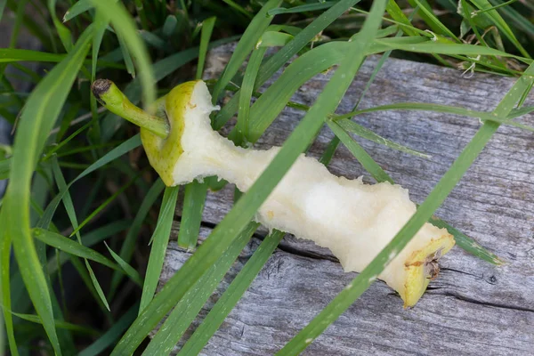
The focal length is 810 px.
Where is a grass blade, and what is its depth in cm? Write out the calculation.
Location: (75, 226)
Edges: (53, 158), (107, 310)
Apparent size = sqrt((107 - 53)**2 + (310 - 158)**2) = 161 px
True size ~ 5.0 cm
Depth = focal length * true size / apparent size = 810 * 5.0 / 161 = 25.2 cm
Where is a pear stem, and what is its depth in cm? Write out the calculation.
Location: (127, 108)
Edges: (93, 84), (167, 134)
Apparent size = sqrt((167 - 93)**2 + (134 - 84)**2) = 89 px
True size ~ 2.5 cm
Depth = focal length * true size / apparent size = 810 * 2.5 / 89 = 22.8 cm
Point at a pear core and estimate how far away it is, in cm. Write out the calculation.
Location: (301, 196)
Edges: (143, 129), (437, 265)
Apparent size = sqrt((437 - 143)**2 + (265 - 129)**2) = 324 px
True size ~ 9.2 cm
Depth = focal length * true size / apparent size = 810 * 9.2 / 324 = 23.0 cm
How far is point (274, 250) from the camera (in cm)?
24.8
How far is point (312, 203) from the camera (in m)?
0.226
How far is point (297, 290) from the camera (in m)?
0.245
